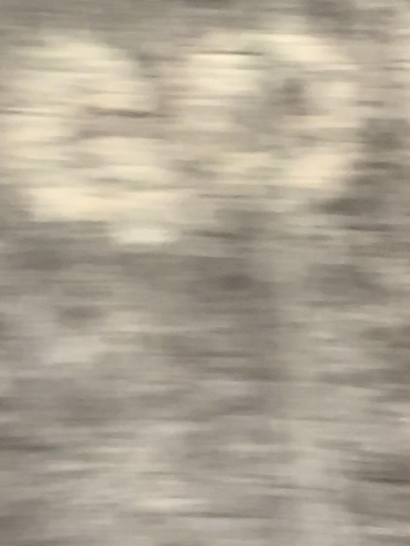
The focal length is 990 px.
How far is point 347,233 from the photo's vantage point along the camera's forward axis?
1964 mm

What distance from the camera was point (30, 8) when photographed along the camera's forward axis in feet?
6.59

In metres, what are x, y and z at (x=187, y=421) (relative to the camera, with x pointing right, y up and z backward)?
(-0.03, -0.30, -2.05)

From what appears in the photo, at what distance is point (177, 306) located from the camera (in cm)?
203

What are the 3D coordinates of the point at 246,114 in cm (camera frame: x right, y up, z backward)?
(8, 32, -196)

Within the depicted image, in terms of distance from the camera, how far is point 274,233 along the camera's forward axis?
1.98 meters

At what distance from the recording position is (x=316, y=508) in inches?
79.9

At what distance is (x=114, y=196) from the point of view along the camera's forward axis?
2.02 meters

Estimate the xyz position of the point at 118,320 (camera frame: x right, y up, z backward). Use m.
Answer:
(-0.17, -0.10, -2.05)

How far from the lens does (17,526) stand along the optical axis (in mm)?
2129

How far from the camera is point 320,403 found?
2005mm

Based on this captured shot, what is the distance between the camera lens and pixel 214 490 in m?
2.06
